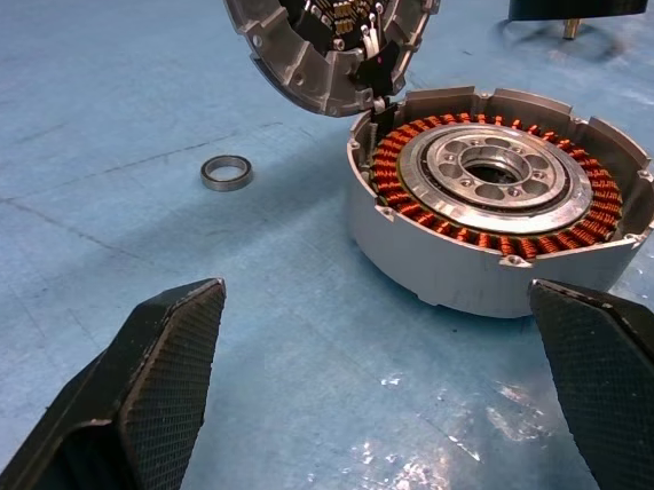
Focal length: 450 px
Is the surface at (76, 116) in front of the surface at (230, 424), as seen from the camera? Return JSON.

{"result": false}

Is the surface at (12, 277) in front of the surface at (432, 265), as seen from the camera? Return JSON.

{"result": false}

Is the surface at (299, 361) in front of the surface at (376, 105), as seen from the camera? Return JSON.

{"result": true}

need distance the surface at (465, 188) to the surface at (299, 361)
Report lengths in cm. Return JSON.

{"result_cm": 6.9}

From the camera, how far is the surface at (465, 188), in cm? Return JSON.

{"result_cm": 13.3}

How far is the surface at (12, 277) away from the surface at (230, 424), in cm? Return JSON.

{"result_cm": 8.5}

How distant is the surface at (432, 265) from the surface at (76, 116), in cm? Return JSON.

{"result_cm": 17.1}

